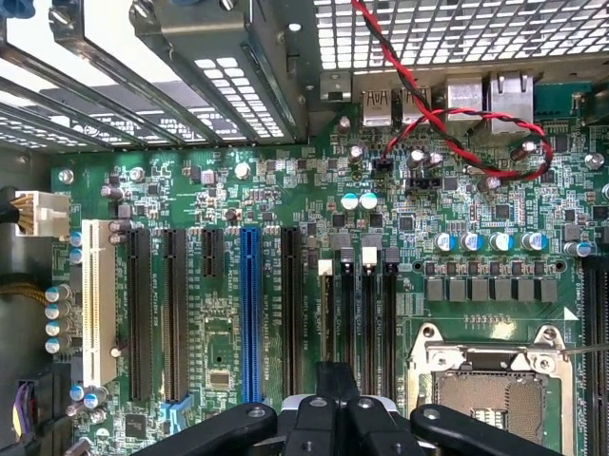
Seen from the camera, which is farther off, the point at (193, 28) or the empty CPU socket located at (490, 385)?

the empty CPU socket located at (490, 385)

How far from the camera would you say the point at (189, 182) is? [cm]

roughly 20.0 centimetres

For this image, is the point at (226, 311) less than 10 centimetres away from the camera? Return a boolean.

false

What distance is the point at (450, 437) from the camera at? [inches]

roughly 3.6 inches

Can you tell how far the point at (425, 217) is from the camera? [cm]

roughly 18.6 centimetres

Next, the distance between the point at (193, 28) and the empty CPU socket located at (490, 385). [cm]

roughly 19.3 centimetres

